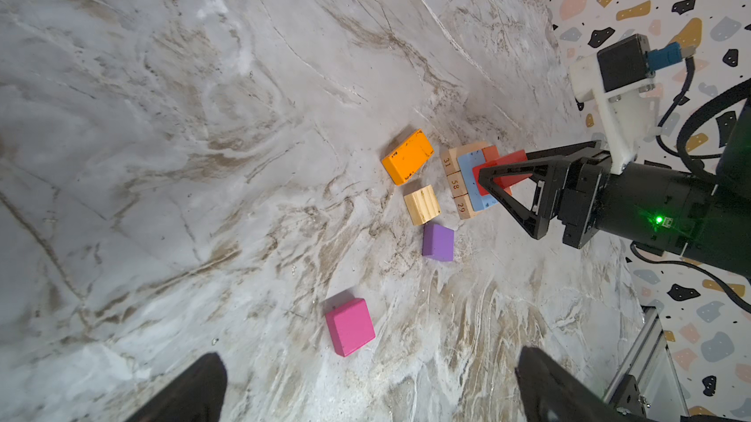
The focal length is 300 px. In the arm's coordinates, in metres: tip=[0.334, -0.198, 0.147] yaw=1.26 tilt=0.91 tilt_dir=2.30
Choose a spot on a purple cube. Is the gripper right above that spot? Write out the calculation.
Purple cube: pixel (438, 238)
Going straight down, the gripper lands at: (260, 330)
Gap right in the image: about 0.160 m
Gap up in the image: about 0.069 m
Image right, in the arm's axes = (cos(yaw), sin(yaw)) = (cos(1.26), sin(1.26)) = (0.306, 0.952)
Image up, in the arm's axes = (-sin(yaw), cos(yaw)) = (-0.952, 0.306)
Move = gap right * image right + gap up * image up = 0.160 * (0.306, 0.952) + 0.069 * (-0.952, 0.306) = (-0.017, 0.173) m
Goal = tip + move = (0.334, -0.198) + (-0.017, 0.173) = (0.317, -0.025) m
Length of the move = sqrt((-0.017)^2 + 0.173^2) = 0.174 m
Lined up (within 0.02 m)? 0.174 >= 0.02, so no
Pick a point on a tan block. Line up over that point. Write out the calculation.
Tan block: pixel (423, 207)
Going straight down, the gripper lands at: (260, 330)
Gap right in the image: about 0.142 m
Gap up in the image: about 0.097 m
Image right, in the arm's axes = (cos(yaw), sin(yaw)) = (cos(1.26), sin(1.26)) = (0.306, 0.952)
Image up, in the arm's axes = (-sin(yaw), cos(yaw)) = (-0.952, 0.306)
Move = gap right * image right + gap up * image up = 0.142 * (0.306, 0.952) + 0.097 * (-0.952, 0.306) = (-0.049, 0.165) m
Goal = tip + move = (0.334, -0.198) + (-0.049, 0.165) = (0.285, -0.033) m
Length of the move = sqrt((-0.049)^2 + 0.165^2) = 0.172 m
Lined up to begin with (within 0.02 m)? 0.172 >= 0.02, so no
